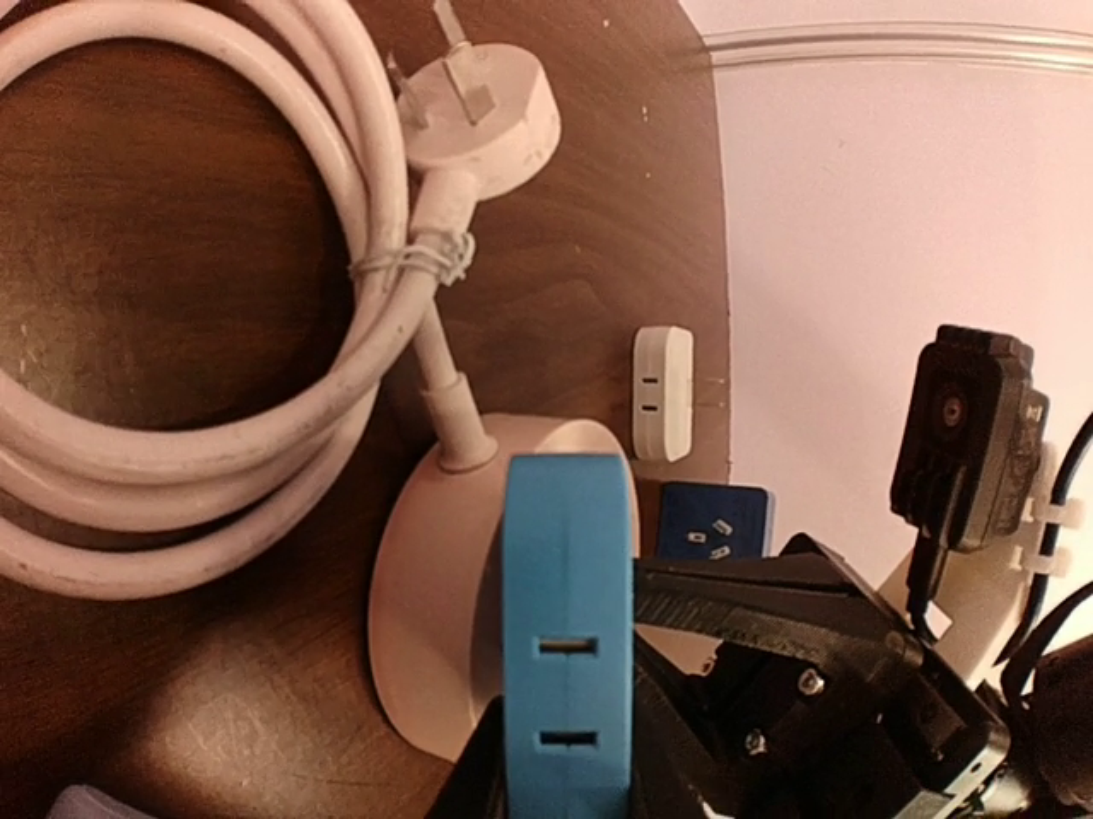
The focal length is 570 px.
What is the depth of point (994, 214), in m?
0.41
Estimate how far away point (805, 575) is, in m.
0.14
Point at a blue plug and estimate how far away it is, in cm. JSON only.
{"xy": [569, 615], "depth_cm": 6.7}
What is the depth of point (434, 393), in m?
0.12
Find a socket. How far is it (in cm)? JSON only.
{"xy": [427, 615], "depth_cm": 10.9}
